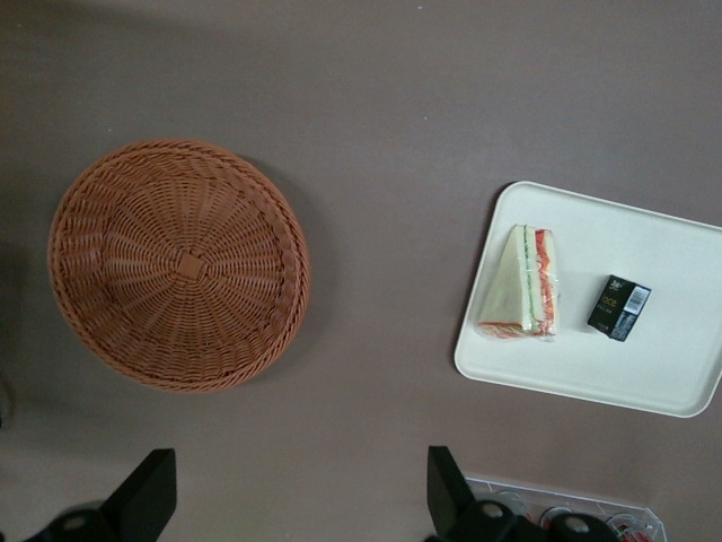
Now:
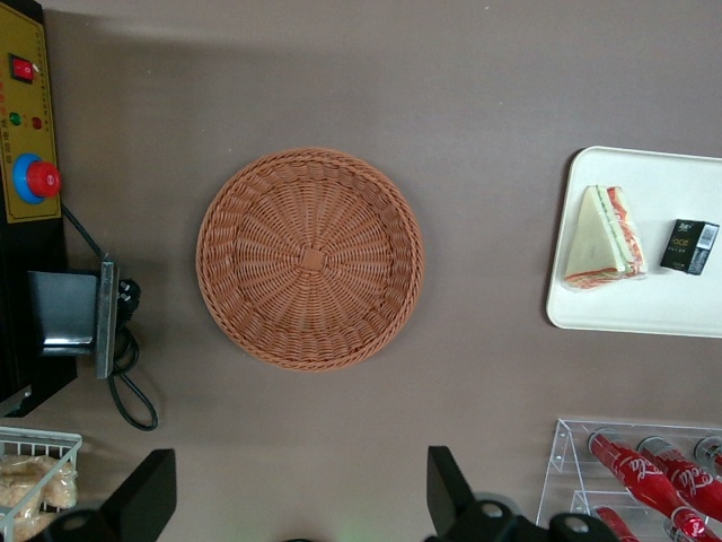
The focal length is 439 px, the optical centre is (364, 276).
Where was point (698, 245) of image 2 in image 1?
[626, 308]
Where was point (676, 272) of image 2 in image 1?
[600, 334]
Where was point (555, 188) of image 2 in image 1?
[478, 222]
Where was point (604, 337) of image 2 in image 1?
[516, 393]
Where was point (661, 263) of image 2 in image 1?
[588, 321]
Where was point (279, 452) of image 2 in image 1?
hidden
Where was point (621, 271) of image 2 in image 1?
[526, 329]
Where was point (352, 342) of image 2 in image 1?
[225, 364]
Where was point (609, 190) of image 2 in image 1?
[538, 232]
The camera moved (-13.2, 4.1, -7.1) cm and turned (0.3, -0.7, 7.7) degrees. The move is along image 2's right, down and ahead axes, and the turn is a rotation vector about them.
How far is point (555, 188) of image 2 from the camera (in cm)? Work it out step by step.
In image 1: (478, 222)
Lens distortion: small
Without the rotation = (478, 222) rotated by (-0.3, 0.7, -7.7) degrees = (476, 209)
Shift in x = 476 - 555 = -79 px
Pixels from centre = 476 - 364 = 112 px
Depth = (focal length · move right - pixels from centre · move ahead) / shift = (439 · (-13.2) - 112 · (-7.1)) / (-79) = (-5794.8 - (-795.2)) / (-79) = -4999.6 / (-79) = 63.3 cm
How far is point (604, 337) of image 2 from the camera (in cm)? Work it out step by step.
In image 1: (516, 393)
Lens distortion: small
Without the rotation = (516, 393) rotated by (-0.3, 0.7, -7.7) degrees = (537, 374)
Shift in x = 537 - 604 = -67 px
Pixels from centre = 537 - 364 = 173 px
Depth = (focal length · move right - pixels from centre · move ahead) / shift = (439 · (-13.2) - 173 · (-7.1)) / (-67) = (-5794.8 - (-1228.3)) / (-67) = -4566.5 / (-67) = 68.2 cm
